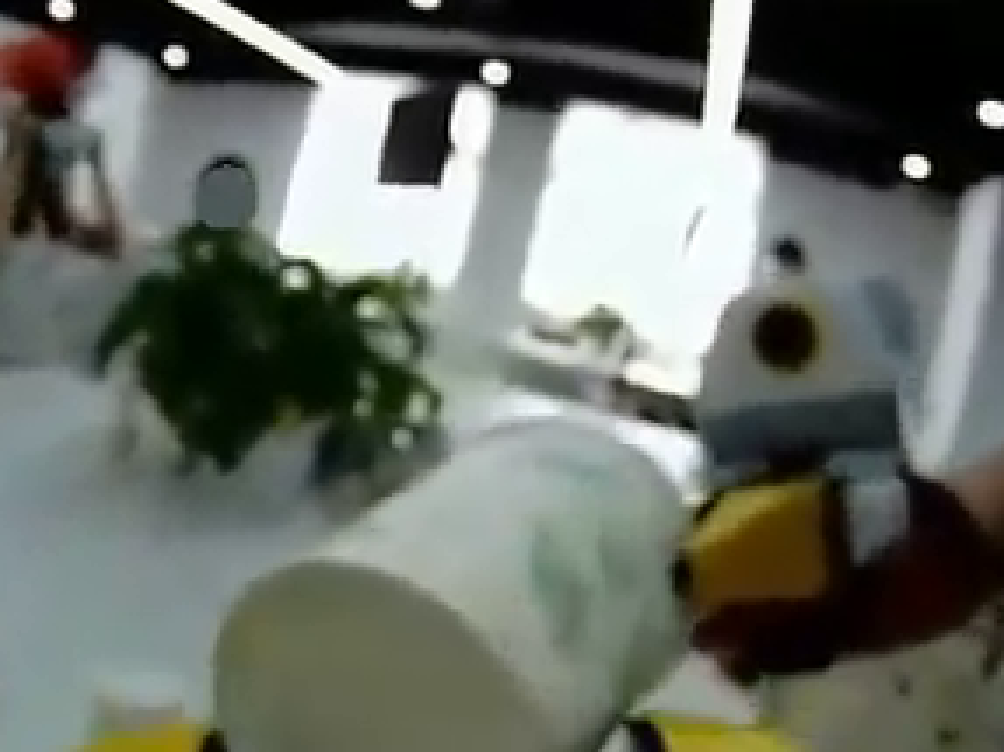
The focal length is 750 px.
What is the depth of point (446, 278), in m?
5.715
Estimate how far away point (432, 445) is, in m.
0.891
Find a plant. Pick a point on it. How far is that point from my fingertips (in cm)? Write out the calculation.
Where the fingertips would meet: at (397, 696), depth ≈ 12.4 cm
Plant: at (246, 344), depth ≈ 72.0 cm
Ahead = object depth - fingertip depth = 72.0 - 12.4 = 59.6 cm
Right of the fingertips ≈ -16.1 cm
Down from the fingertips ≈ -11.4 cm
Distance = sqrt(ahead^2 + right^2 + down^2) = sqrt(59.6^2 + (-16.1)^2 + (-11.4)^2) = 62.8 cm
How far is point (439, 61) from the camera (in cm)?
552.0
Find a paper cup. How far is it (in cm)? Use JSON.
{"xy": [418, 683], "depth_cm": 9.6}
